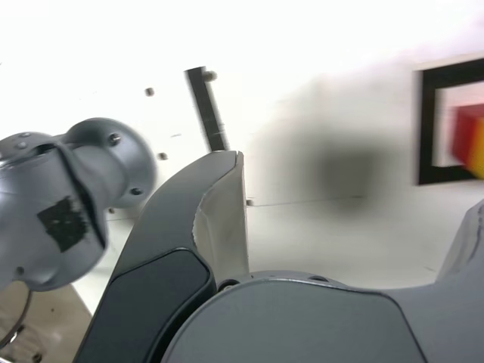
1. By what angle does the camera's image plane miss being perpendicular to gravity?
30°
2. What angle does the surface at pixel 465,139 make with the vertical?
0°
